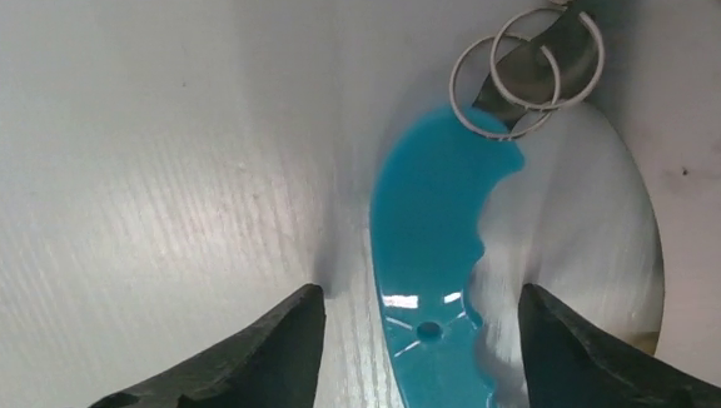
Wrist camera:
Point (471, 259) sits 13.1 centimetres from the camera.
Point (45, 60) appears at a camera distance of 13.1 centimetres.
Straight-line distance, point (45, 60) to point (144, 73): 2.2 centimetres.
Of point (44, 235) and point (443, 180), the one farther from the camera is point (44, 235).
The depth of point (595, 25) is 10.7 centimetres.
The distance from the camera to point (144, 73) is 12.9 centimetres.
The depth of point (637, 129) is 11.7 centimetres.
